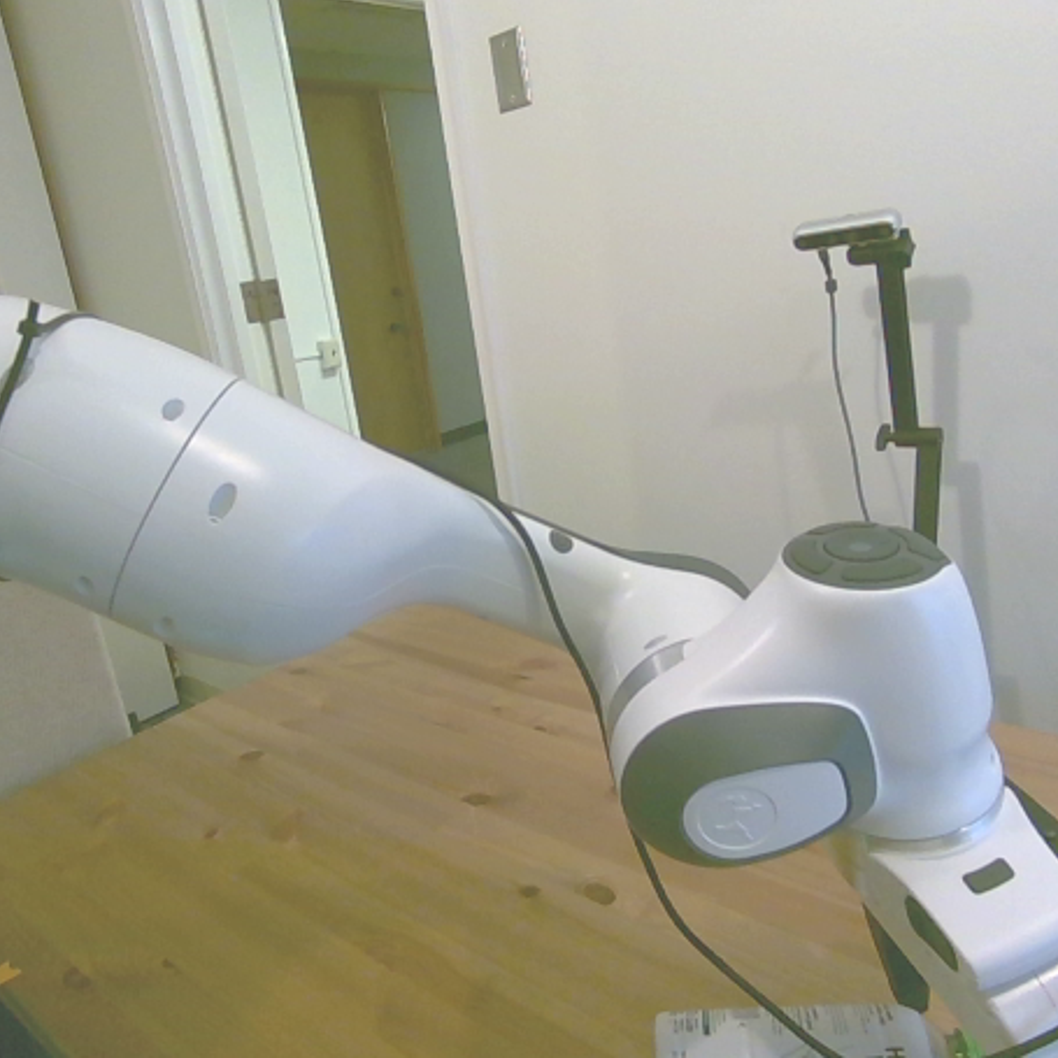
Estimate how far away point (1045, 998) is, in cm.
38.5
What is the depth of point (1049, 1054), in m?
0.384
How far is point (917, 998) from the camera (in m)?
0.557
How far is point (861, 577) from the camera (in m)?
0.378
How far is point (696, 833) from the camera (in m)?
0.390
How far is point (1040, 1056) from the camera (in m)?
0.384
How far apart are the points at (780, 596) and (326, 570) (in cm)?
18.9
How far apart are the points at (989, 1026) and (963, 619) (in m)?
0.194
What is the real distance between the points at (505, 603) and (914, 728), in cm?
20.3
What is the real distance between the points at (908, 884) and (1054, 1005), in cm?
7.0
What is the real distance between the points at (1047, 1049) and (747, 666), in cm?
20.1
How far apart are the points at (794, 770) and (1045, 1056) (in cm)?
16.2
